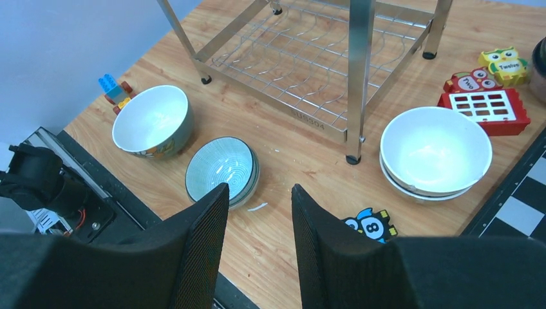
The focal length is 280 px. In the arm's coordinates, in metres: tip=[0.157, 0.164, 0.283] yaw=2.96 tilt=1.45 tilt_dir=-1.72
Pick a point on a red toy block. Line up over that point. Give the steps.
Red toy block: at (494, 107)
Spot straight below the gripper: (316, 275)
Error right in the picture ≈ 0.278 m
Error up in the picture ≈ 0.207 m
Picture right, in the arm's axes = (cos(yaw), sin(yaw)) = (cos(2.96), sin(2.96)) = (-0.984, 0.181)
Picture up, in the arm's axes = (-sin(yaw), cos(yaw)) = (-0.181, -0.984)
Move = error right * picture right + error up * picture up = 0.278 * (-0.984, 0.181) + 0.207 * (-0.181, -0.984) = (-0.311, -0.153) m
Goal = tip + move = (0.157, 0.164) + (-0.311, -0.153) = (-0.154, 0.011) m
Distance to move = sqrt((-0.311)^2 + (-0.153)^2) = 0.347 m
Lined up already (within 0.02 m)? 0.347 >= 0.02, so no
